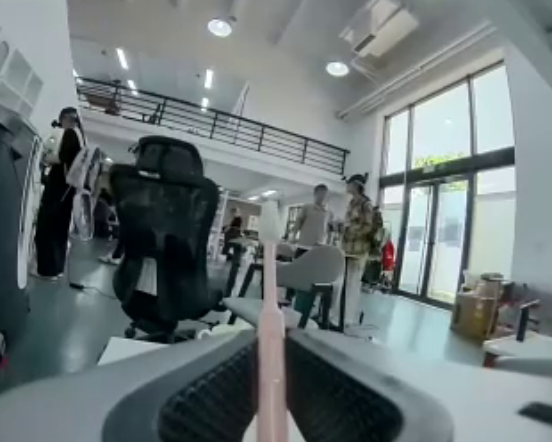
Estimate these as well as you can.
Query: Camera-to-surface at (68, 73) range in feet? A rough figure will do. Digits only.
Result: 9
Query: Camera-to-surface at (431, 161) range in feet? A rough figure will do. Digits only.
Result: 16
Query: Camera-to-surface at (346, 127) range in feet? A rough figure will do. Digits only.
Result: 22
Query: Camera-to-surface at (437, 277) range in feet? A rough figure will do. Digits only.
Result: 14
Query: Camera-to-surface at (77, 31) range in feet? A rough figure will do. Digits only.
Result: 15
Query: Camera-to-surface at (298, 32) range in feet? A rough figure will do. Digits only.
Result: 17
